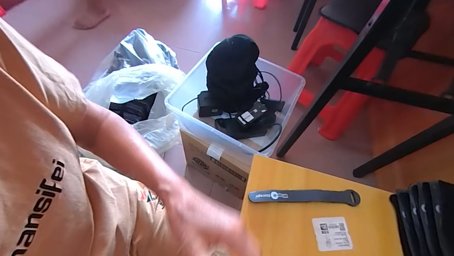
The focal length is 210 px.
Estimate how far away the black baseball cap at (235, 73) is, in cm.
64.3
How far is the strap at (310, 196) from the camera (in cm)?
37.7
